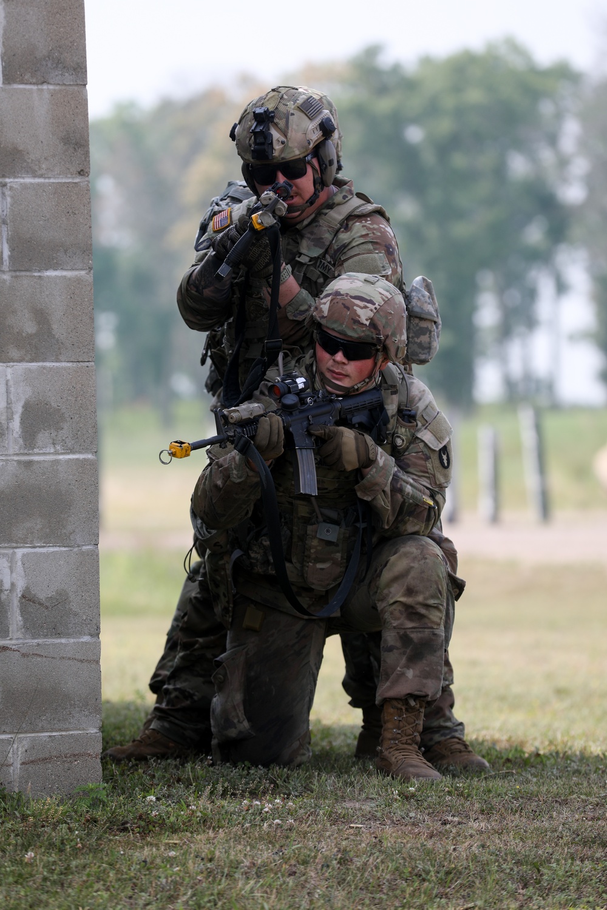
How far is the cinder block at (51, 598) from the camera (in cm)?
828.1
